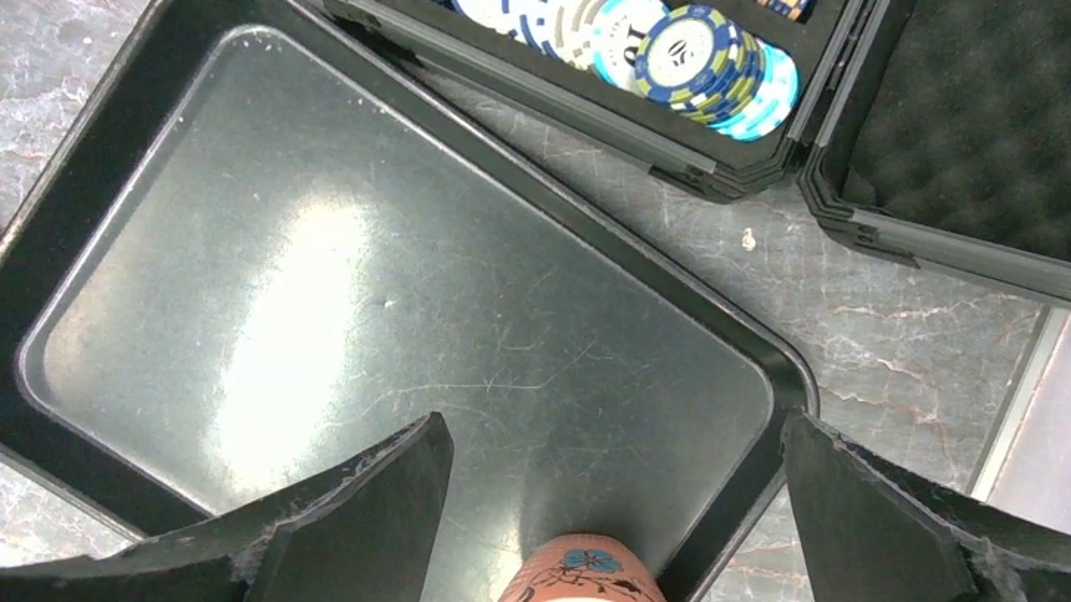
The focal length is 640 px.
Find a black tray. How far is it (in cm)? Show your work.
Position in the image: (301, 269)
Opposite edges: (51, 162), (709, 582)
Size in pixels = sqrt((709 - 51)^2 + (582 - 162)^2) = 781 px
Actual size: about 34.0 cm
Depth = focal length * actual size / size in pixels = 640 * 34.0 / 781 = 27.9 cm
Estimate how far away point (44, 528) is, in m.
0.304
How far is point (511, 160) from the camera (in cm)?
27.6
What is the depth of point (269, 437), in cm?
30.4
